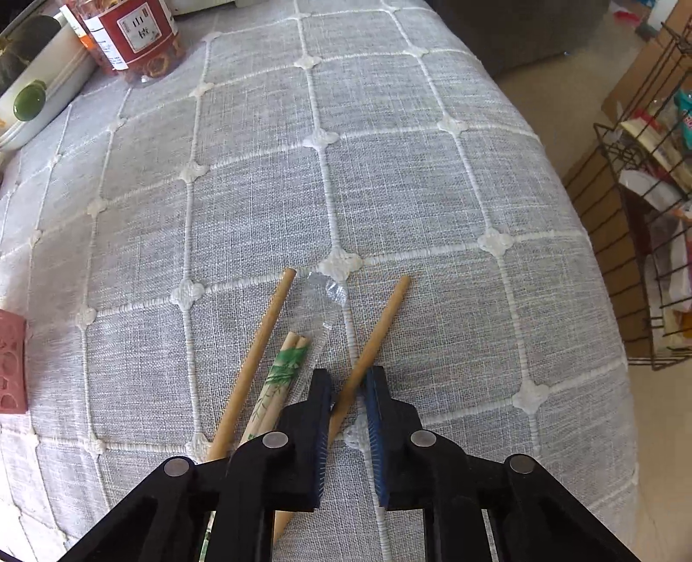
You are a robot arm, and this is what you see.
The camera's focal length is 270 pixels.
* **viewer distance to pixel (160, 459) (inches):** 4.5
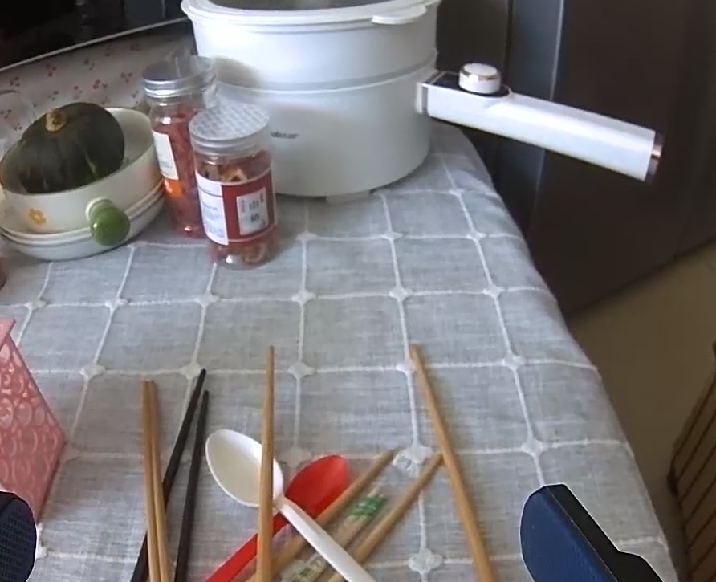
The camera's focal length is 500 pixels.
* **viewer distance to pixel (565, 112) (inches):** 18.2
